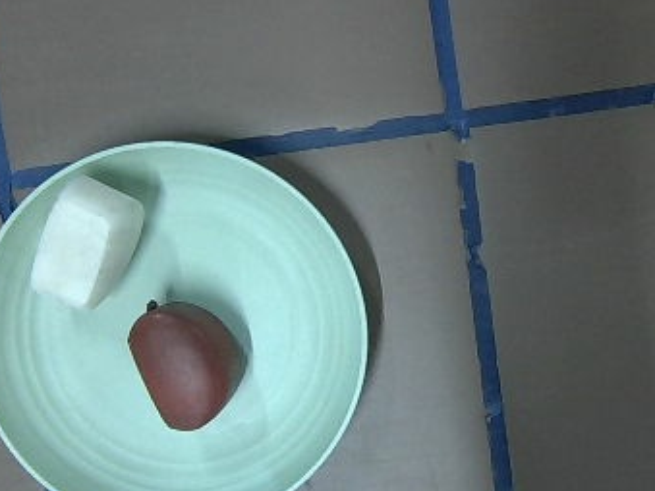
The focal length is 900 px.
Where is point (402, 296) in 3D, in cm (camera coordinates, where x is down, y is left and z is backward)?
(2.7, -4.0, -47.9)

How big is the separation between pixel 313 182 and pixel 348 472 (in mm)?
159

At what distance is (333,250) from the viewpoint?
1.500 ft

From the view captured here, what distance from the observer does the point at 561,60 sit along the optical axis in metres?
0.457

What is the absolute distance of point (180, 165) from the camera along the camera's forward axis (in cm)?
47.0

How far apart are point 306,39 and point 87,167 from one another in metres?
0.127

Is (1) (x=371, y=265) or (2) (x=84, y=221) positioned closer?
(2) (x=84, y=221)

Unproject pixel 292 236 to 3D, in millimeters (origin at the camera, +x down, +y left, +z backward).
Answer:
(-5, 18, -474)

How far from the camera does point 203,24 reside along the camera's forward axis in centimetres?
47.7

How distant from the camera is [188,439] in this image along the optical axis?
49.5 centimetres

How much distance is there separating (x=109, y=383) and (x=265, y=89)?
0.177m

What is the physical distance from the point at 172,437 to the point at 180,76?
19.2 cm

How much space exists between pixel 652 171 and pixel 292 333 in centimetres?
20.9

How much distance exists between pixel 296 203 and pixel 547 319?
14.7cm

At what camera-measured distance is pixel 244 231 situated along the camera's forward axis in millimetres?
480

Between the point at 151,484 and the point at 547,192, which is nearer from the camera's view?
the point at 547,192

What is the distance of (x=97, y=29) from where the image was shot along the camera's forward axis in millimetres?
484

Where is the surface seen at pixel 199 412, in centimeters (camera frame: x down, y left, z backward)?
(8.2, 6.2, -45.3)

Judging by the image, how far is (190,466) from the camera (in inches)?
19.48

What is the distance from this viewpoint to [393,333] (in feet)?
1.581
